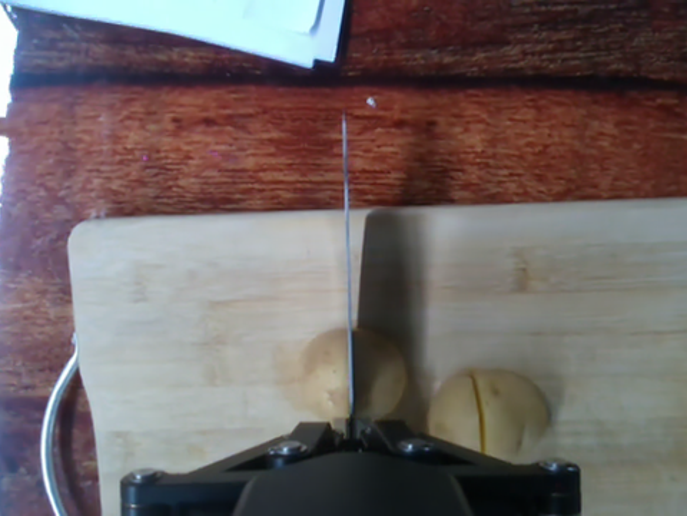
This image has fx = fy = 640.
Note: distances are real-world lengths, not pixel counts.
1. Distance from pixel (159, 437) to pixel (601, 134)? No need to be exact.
They're about 0.25 meters apart.
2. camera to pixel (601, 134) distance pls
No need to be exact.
Roughly 0.29 meters.
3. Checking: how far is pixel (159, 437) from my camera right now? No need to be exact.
Roughly 0.31 meters from the viewpoint.
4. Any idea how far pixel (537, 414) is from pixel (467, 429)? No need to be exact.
About 0.03 meters.
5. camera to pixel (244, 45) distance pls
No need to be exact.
It's about 0.30 meters away.
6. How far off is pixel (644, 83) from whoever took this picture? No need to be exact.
Pixel (644, 83) sits about 0.29 meters away.
